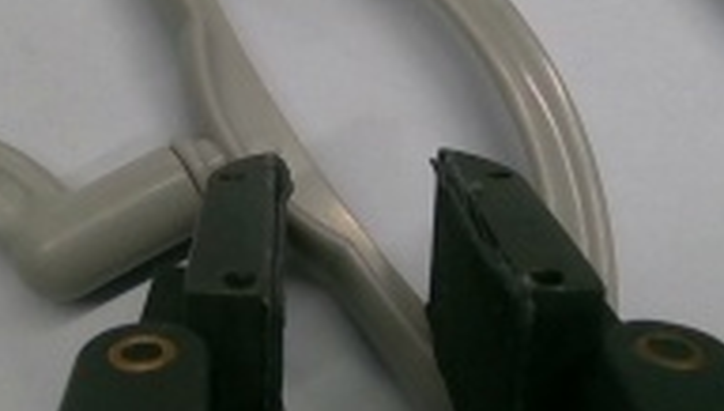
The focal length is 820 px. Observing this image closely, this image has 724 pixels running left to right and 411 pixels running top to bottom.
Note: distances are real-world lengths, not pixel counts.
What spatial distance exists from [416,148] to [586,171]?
2.4cm

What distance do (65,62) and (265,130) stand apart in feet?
0.132

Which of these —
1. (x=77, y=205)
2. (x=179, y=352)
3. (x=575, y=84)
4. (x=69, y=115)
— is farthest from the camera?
(x=575, y=84)

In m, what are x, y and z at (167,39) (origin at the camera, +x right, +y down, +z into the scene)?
(-0.030, -0.026, 0.123)

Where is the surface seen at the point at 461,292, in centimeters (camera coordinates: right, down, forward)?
(1.0, 0.9, 8.4)

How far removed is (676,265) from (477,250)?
6.3cm

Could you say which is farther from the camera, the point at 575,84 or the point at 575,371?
the point at 575,84

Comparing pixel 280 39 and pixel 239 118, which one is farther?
pixel 280 39

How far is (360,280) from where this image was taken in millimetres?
94

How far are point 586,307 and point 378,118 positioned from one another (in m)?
0.061

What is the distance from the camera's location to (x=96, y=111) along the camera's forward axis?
0.384 feet

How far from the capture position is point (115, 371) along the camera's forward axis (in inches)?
2.44

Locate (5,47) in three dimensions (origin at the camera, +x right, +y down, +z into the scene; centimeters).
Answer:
(-5.4, -2.4, 11.7)

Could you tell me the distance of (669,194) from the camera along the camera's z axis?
0.440 feet

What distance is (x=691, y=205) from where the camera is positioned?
0.441ft

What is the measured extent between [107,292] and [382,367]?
3.7cm

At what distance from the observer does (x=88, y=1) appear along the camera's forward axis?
0.123 meters

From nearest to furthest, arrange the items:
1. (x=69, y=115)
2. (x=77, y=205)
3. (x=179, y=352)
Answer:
(x=179, y=352) → (x=77, y=205) → (x=69, y=115)

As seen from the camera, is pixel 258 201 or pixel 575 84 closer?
pixel 258 201

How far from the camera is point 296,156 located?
0.098 meters

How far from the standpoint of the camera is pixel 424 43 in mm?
131

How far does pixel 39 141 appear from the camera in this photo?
0.113 m

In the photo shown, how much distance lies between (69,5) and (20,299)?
0.047 metres
